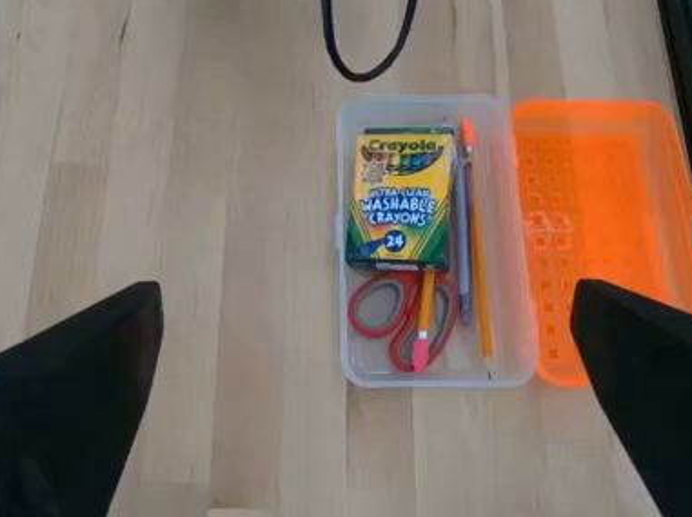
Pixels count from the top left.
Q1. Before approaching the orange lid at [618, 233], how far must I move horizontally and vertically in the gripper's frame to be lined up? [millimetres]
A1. 235 mm right and 129 mm down

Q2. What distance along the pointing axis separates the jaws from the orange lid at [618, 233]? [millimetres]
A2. 332 mm

